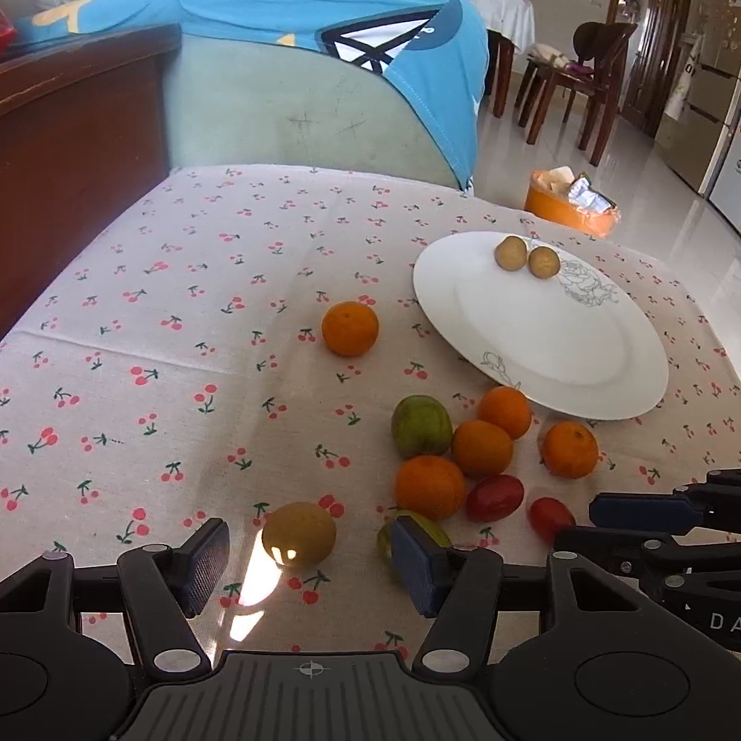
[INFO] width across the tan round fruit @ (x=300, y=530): 3.0 cm
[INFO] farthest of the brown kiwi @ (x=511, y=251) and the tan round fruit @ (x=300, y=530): the brown kiwi
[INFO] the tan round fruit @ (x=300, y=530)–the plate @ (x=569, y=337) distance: 24.1 cm
